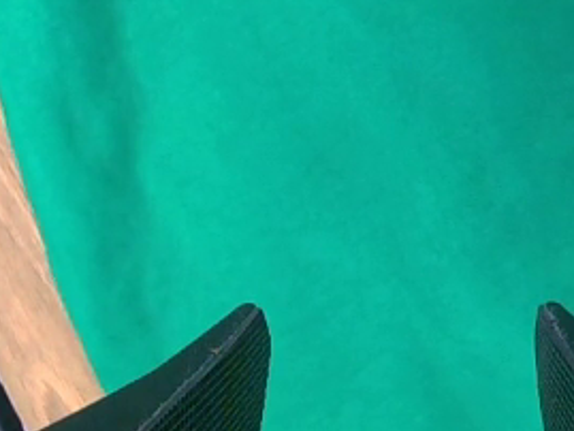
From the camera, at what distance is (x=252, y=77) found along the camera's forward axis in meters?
0.256

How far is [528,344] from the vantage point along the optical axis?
0.751ft

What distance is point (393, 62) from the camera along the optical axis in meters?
0.237

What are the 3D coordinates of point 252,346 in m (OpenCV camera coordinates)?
(-0.005, 0.021, 0.140)

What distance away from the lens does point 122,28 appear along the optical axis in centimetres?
27.3

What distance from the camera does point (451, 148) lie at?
0.232m

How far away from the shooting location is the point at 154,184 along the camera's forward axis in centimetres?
27.5

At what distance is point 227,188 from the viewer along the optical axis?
10.40 inches

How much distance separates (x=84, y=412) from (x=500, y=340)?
0.504ft

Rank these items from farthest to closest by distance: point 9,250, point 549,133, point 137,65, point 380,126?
point 9,250 > point 137,65 > point 380,126 > point 549,133

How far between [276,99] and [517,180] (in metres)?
0.076

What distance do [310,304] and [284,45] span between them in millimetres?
77

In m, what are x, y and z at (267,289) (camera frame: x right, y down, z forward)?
(-0.005, 0.023, 0.262)

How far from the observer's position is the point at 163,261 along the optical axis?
0.907ft

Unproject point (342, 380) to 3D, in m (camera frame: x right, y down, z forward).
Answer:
(0.017, 0.050, 0.255)

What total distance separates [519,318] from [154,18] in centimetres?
14.4

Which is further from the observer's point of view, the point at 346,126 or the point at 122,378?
the point at 122,378

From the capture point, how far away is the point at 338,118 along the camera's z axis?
0.807ft

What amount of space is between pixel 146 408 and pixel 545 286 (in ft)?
0.494

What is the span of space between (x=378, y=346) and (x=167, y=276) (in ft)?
0.239

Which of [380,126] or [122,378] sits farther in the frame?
[122,378]

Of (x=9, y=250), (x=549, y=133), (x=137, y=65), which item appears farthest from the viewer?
(x=9, y=250)
